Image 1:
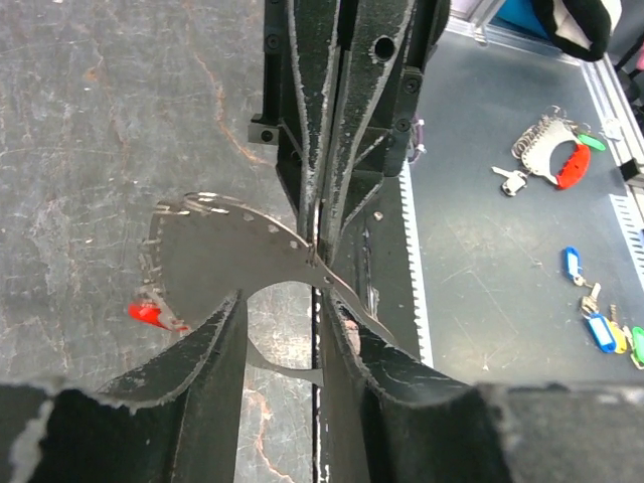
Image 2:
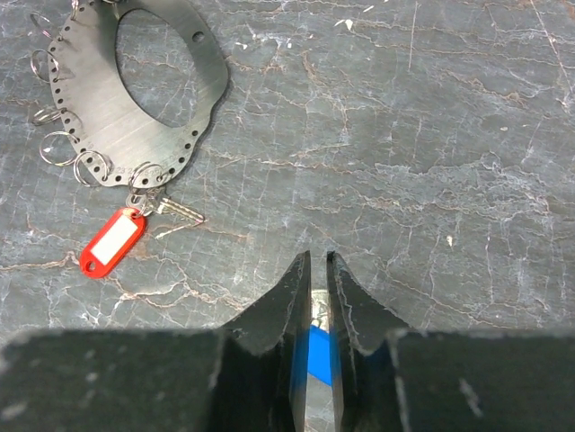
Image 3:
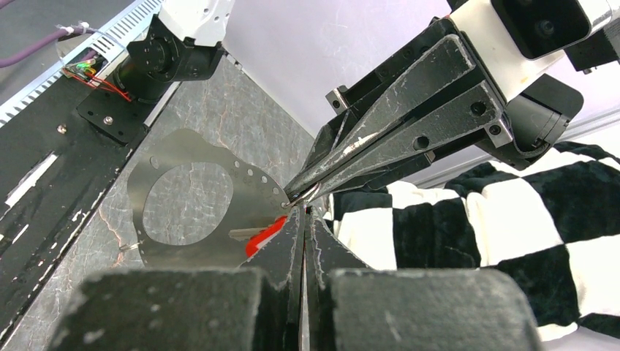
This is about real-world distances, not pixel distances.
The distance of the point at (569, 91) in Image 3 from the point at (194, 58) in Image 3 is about 37.5 centimetres.
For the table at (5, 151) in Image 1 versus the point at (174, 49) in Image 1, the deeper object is the point at (174, 49) in Image 1.
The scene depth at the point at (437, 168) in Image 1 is 59.0 centimetres.
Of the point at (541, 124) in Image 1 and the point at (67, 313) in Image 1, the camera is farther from the point at (541, 124) in Image 1.
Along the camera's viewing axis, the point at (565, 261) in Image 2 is 18.8 centimetres out.
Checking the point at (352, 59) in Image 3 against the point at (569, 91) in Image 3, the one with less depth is the point at (569, 91) in Image 3.
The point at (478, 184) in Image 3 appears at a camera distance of 65.8 centimetres.
